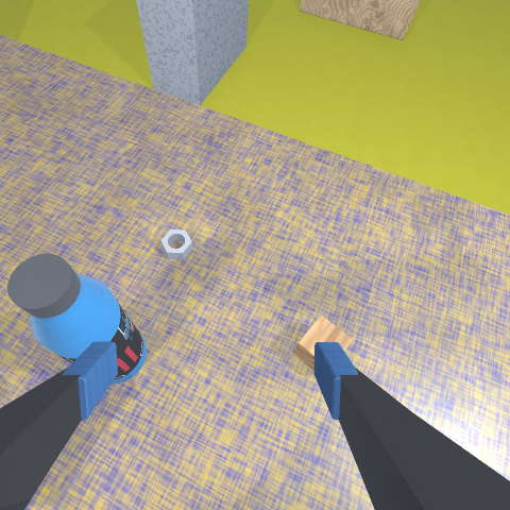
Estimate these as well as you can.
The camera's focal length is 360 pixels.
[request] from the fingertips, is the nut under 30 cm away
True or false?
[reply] True
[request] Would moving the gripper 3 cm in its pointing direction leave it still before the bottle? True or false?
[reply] True
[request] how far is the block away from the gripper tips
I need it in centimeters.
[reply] About 15.8 cm
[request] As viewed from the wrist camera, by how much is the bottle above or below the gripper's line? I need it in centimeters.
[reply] Up: 0.6 cm
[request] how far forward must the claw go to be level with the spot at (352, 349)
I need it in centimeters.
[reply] About 15.7 cm
